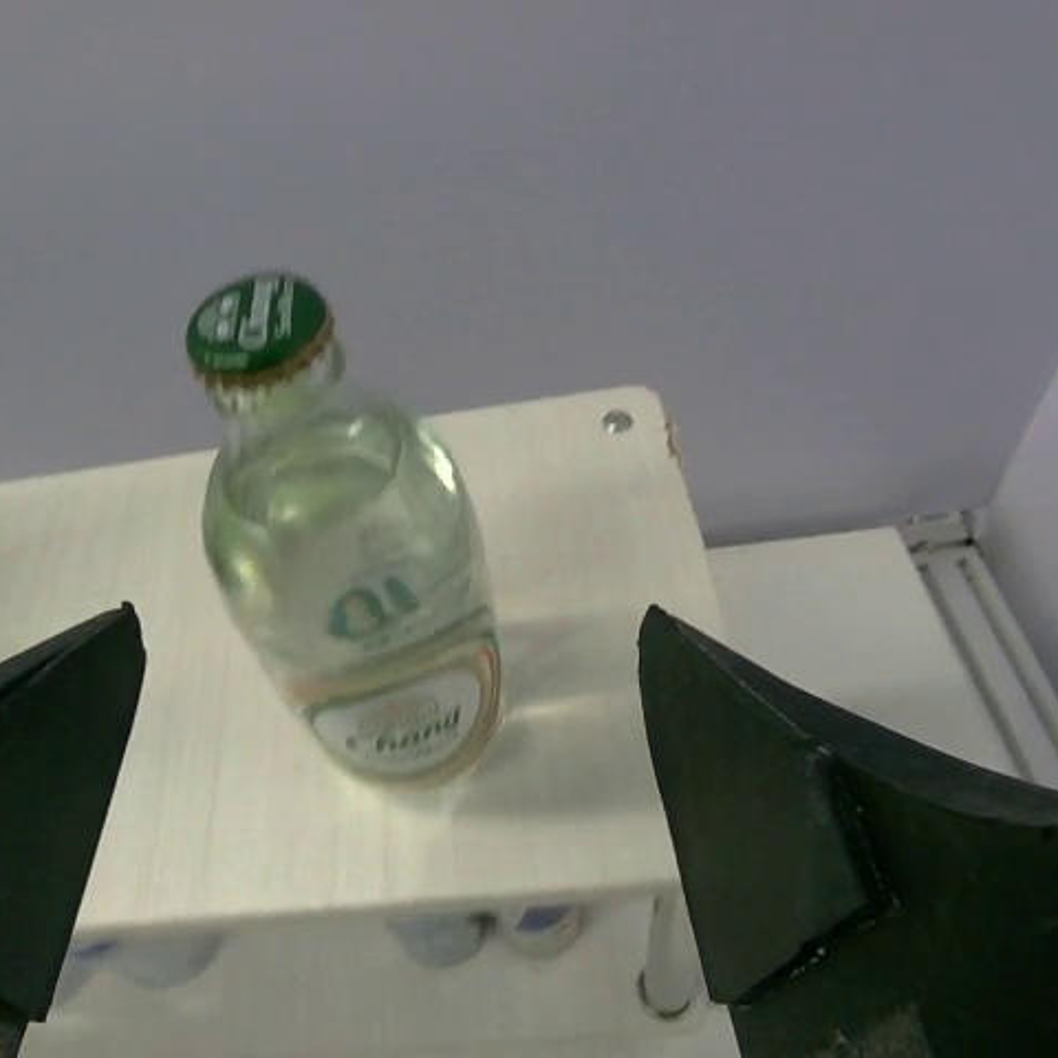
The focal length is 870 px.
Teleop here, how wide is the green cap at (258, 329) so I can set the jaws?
The real-world width of the green cap at (258, 329) is close to 2.7 centimeters.
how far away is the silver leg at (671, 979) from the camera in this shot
The picture puts the silver leg at (671, 979) at a depth of 40.6 centimeters.
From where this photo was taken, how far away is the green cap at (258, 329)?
From the viewpoint of this photo, the green cap at (258, 329) is 15.6 centimeters away.
